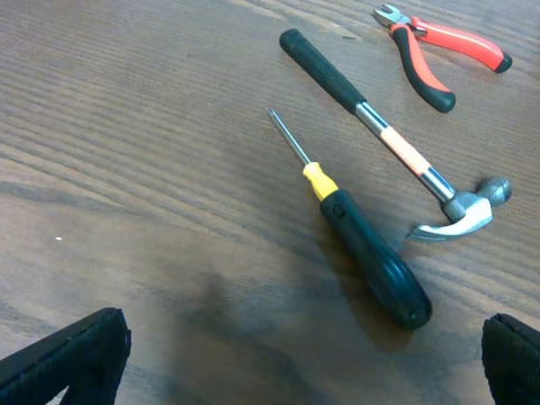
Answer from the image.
Question: If I flick the red-handled pliers at (408, 29) sideways toward whichever left-or-right border of the image is farthest, does it go right or left?
Answer: Left

Question: If the robot shifts sideways to the camera's right, does it go away from or toward the red-handled pliers at (408, 29)?
Answer: Toward

